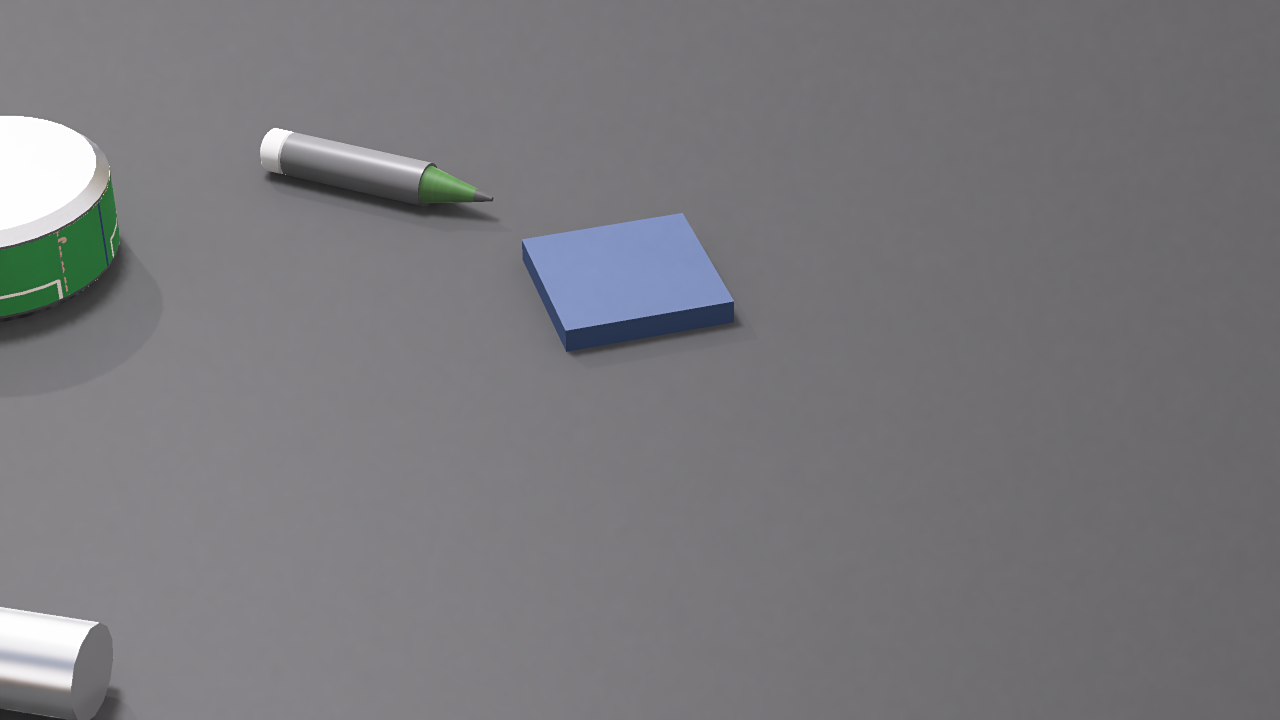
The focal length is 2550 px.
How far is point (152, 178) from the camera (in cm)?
91.8
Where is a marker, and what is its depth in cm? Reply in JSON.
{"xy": [363, 170], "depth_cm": 89.7}
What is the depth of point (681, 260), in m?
0.85
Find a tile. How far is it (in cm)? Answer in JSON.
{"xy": [626, 282], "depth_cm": 84.4}
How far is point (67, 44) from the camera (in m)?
1.00
